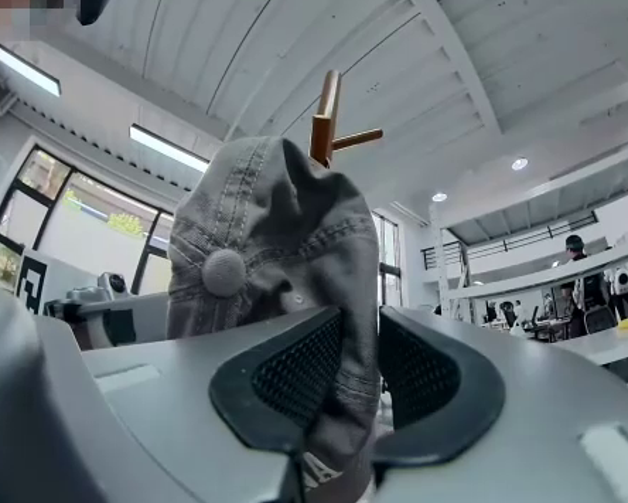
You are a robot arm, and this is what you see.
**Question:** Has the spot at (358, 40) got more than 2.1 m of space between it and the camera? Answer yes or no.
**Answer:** no

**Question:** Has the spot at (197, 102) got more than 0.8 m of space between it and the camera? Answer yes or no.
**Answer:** yes

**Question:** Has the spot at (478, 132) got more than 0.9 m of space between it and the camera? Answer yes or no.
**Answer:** yes

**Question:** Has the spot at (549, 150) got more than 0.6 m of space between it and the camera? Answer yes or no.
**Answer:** yes

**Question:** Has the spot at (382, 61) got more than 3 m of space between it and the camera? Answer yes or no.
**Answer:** no

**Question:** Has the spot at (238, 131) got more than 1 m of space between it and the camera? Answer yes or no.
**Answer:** yes

